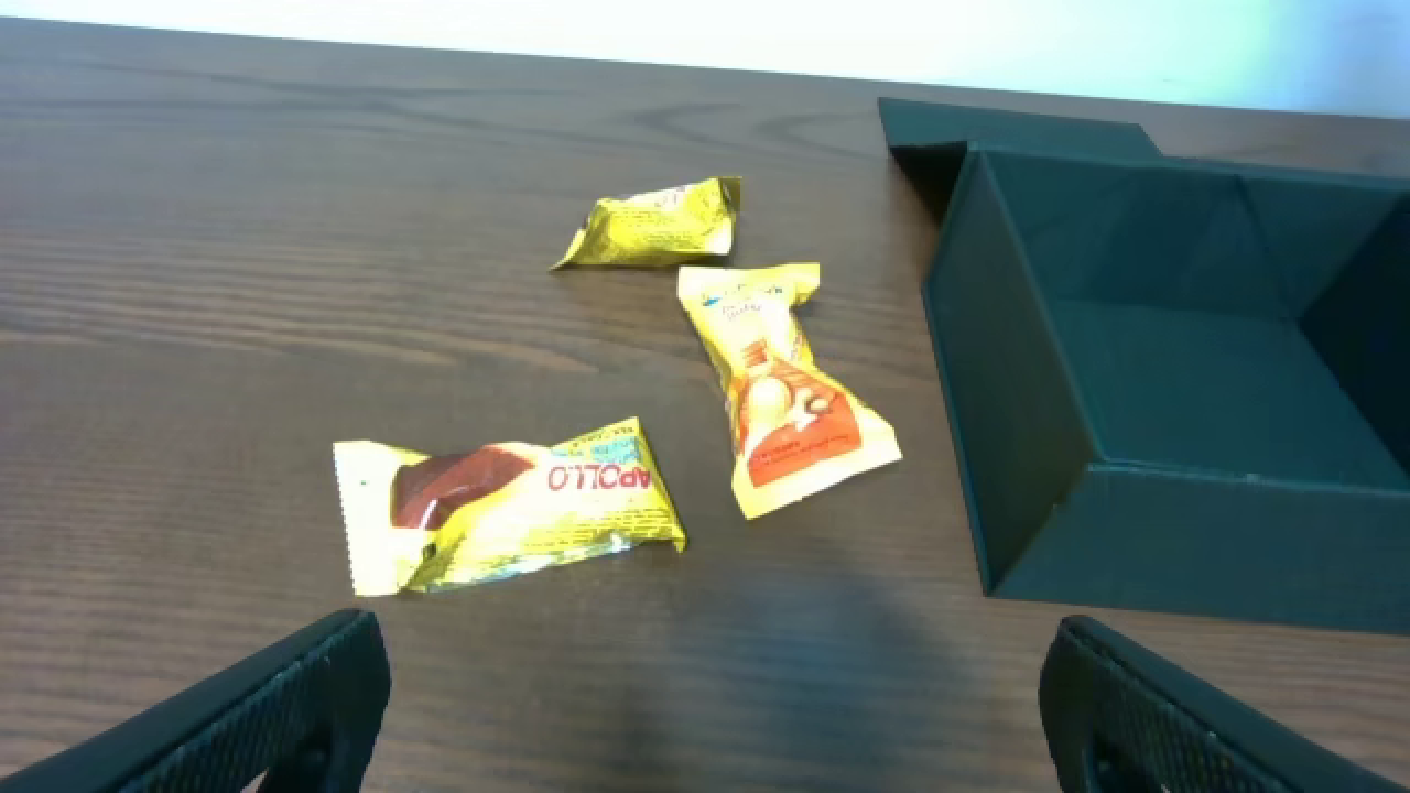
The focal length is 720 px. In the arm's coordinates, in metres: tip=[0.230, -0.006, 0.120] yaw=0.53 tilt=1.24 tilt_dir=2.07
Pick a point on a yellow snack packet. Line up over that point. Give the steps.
Yellow snack packet: pixel (492, 514)
Going straight down, the gripper lands: below the image
Gap right in the image: about -0.064 m
Gap up in the image: about 0.097 m
Image right, in the arm's axes = (cos(yaw), sin(yaw)) = (cos(0.53), sin(0.53)) = (0.863, 0.506)
Image up, in the arm's axes = (-sin(yaw), cos(yaw)) = (-0.506, 0.863)
Move = gap right * image right + gap up * image up = -0.064 * (0.863, 0.506) + 0.097 * (-0.506, 0.863) = (-0.104, 0.051) m
New position = tip + move = (0.230, -0.006) + (-0.104, 0.051) = (0.126, 0.045) m
Length of the move = sqrt((-0.104)^2 + 0.051^2) = 0.116 m
Already lined up (within 0.02 m)? 0.116 >= 0.02, so no
